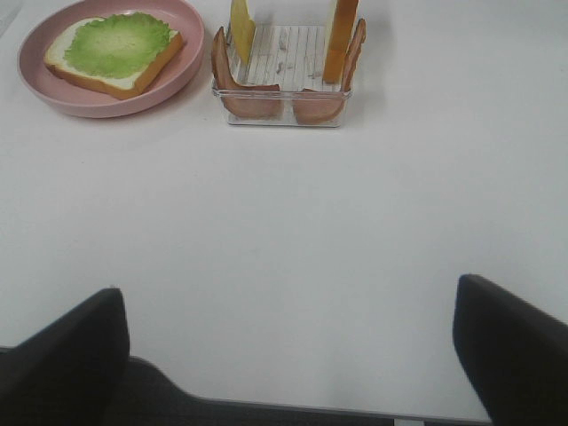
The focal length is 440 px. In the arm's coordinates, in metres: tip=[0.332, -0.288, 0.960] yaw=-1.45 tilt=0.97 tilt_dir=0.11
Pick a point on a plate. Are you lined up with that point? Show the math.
Plate: pixel (72, 99)
Where the gripper would land if it went straight down: below the picture
Offset right in the picture ≈ -0.210 m
Offset up in the picture ≈ 0.312 m
Picture right, in the arm's axes = (cos(yaw), sin(yaw)) = (cos(-1.45), sin(-1.45)) = (0.121, -0.993)
Picture up, in the arm's axes = (-sin(yaw), cos(yaw)) = (0.993, 0.121)
Move = offset right × picture right + offset up × picture up = -0.210 × (0.121, -0.993) + 0.312 × (0.993, 0.121) = (0.284, 0.246) m
Goal = tip + move = (0.332, -0.288) + (0.284, 0.246) = (0.616, -0.042) m
Distance to move = √(0.284² + 0.246²) = 0.376 m
Lined up (within 0.02 m)? 0.376 ≥ 0.02, so no
